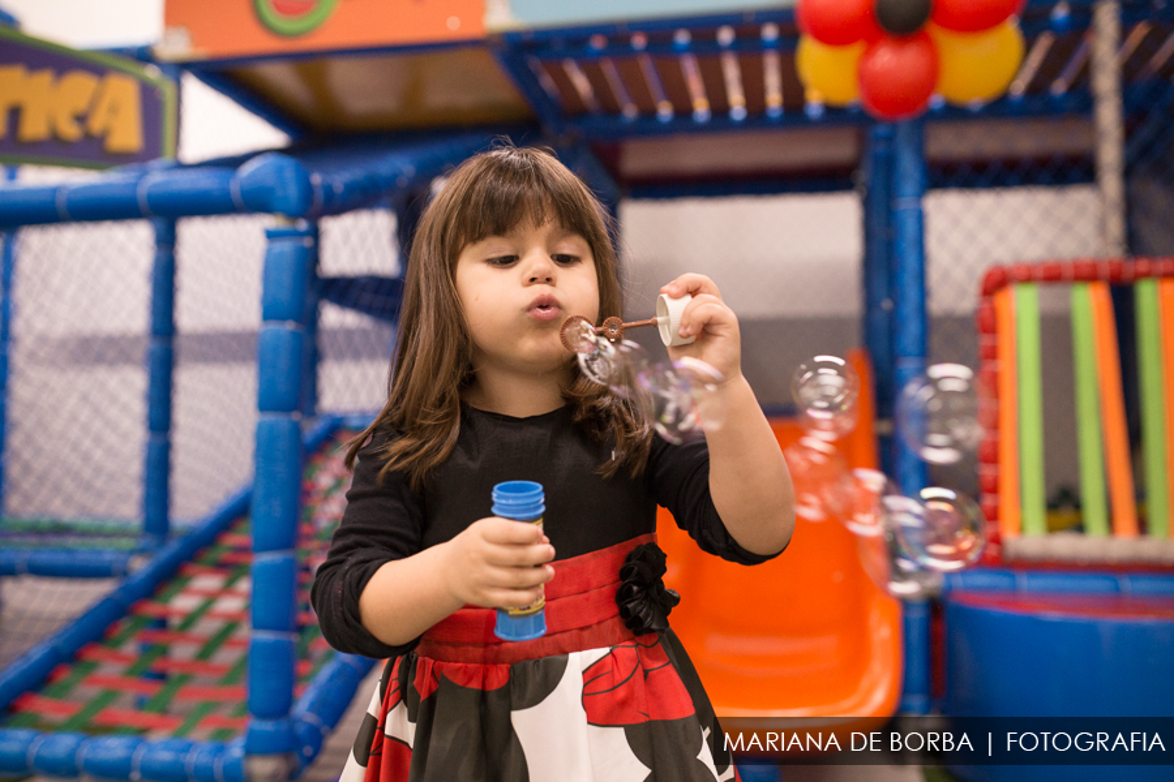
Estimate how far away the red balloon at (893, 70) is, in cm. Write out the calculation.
Edge pixels: (896, 37), (896, 120)
True size ≈ 23.8 cm
Size in pixels = 120 − 37 = 83 px
Focal length ≈ 720 px
Distance from the camera = focal length × true size / size in pixels = 720 × 23.8 / 83 = 206.5 cm
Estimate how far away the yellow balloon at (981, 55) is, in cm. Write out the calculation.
Edge pixels: (926, 30), (1021, 31)
True size ≈ 27.7 cm
Size in pixels = √((1021 − 926)² + (31 − 30)²) = 95 px
Distance from the camera = focal length × true size / size in pixels = 720 × 27.7 / 95 = 209.9 cm
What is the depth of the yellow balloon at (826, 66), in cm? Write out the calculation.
Edge pixels: (801, 35), (856, 99)
True size ≈ 26.0 cm
Size in pixels = √((856 − 801)² + (99 − 35)²) = 84 px
Distance from the camera = focal length × true size / size in pixels = 720 × 26.0 / 84 = 222.9 cm
